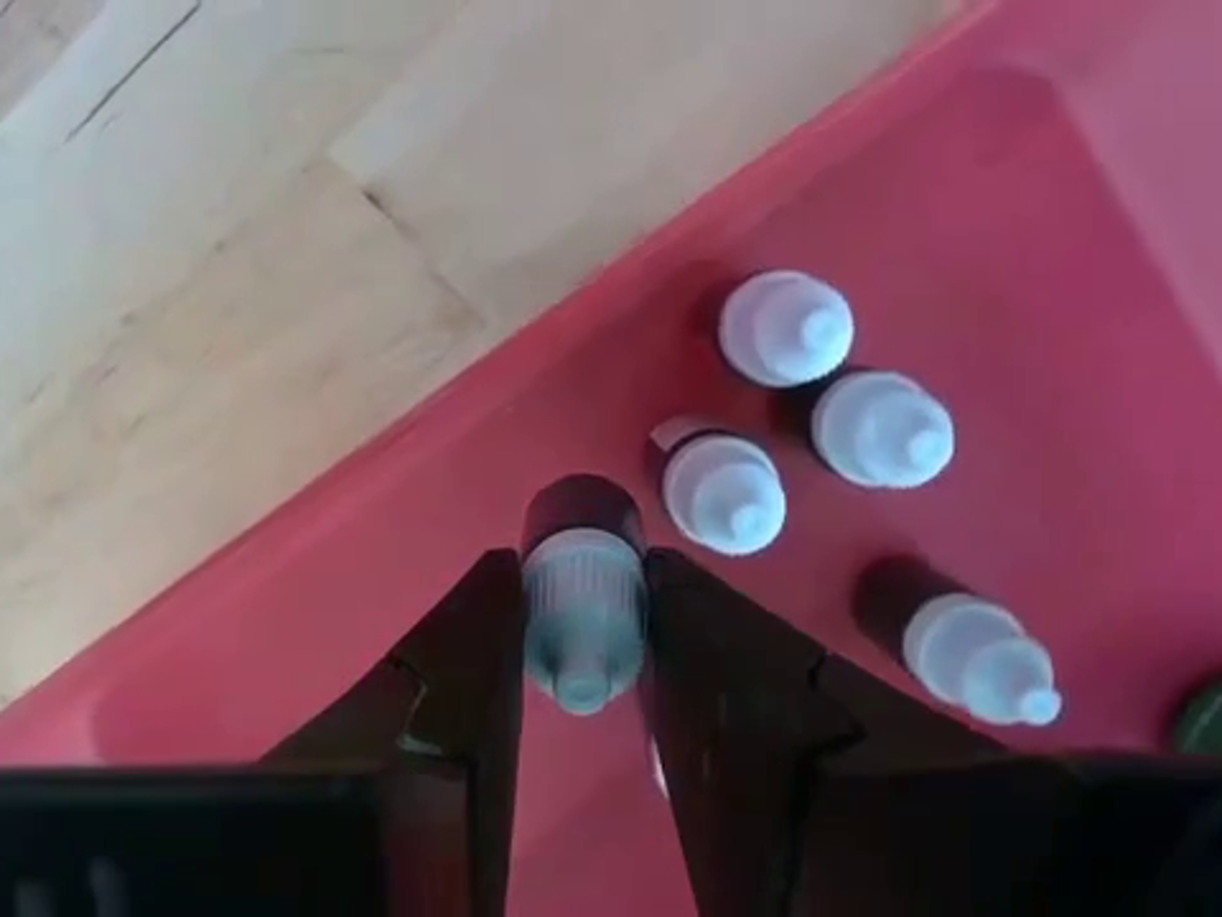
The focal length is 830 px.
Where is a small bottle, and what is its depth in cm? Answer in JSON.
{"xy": [785, 317], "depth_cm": 11.5}
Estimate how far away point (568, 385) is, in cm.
16.1
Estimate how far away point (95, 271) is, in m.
0.16
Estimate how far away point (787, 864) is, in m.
0.07
